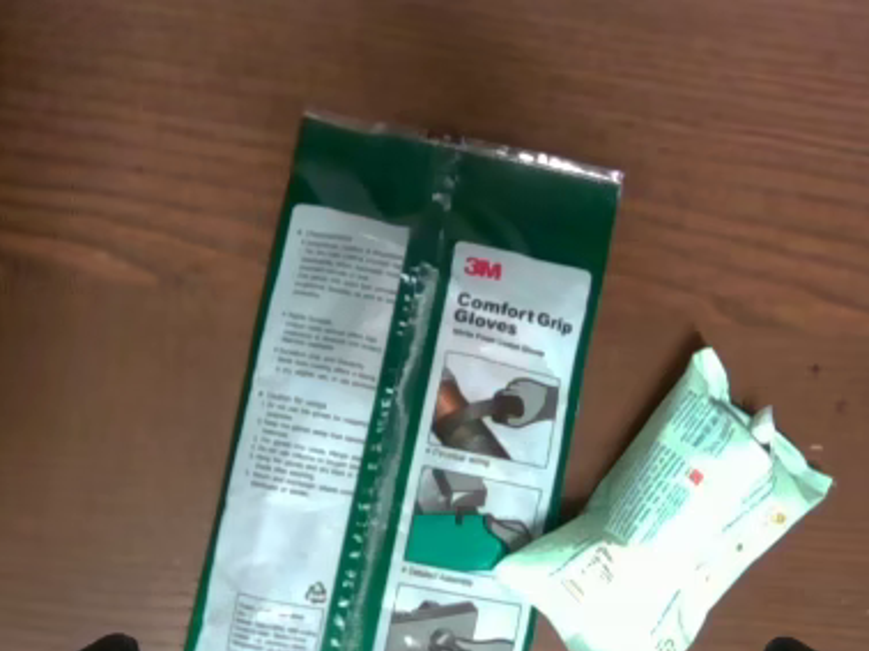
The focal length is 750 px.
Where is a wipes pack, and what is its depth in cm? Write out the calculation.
Pixel: (709, 486)
Edges: (566, 642), (771, 424)
Size in the image = √((771 - 566)² + (642 - 424)²) = 299 px
True size ≈ 12.2 cm
Depth = focal length × true size / size in the image = 750 × 12.2 / 299 = 30.6 cm
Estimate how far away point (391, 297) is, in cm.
30.0
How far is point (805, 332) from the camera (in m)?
0.329
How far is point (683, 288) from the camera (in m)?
0.325
